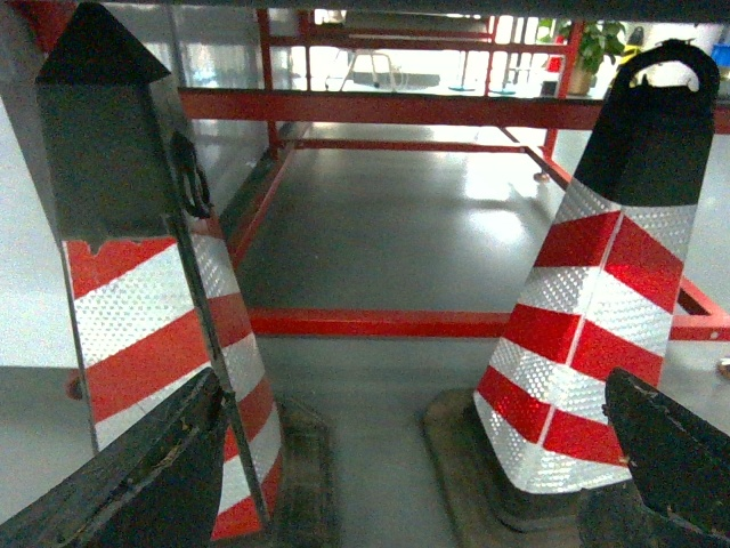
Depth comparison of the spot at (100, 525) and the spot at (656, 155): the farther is the spot at (656, 155).
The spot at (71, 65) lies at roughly 35 cm from the camera.
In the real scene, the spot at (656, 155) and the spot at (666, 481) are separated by 47 cm, point to point.
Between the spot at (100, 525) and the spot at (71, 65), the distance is 40 cm.
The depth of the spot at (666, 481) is 8 cm.
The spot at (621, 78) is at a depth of 49 cm.
